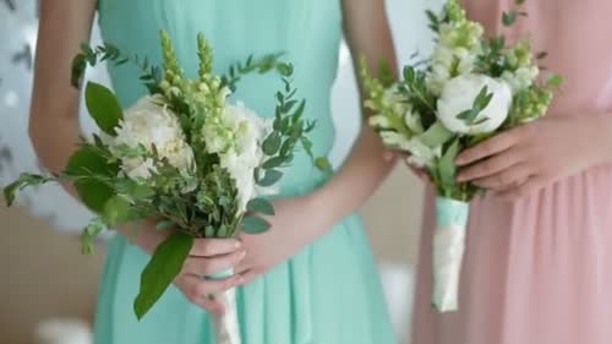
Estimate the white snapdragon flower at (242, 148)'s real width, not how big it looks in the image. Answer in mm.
58 millimeters.

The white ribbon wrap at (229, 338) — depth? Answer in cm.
174.6 centimeters.

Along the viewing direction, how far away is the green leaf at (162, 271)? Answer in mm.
1625 millimeters.

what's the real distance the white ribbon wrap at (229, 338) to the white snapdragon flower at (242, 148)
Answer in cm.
25.2 centimeters.

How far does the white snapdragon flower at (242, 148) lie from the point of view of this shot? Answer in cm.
162.5 centimeters.

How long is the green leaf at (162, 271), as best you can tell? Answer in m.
0.104 meters.

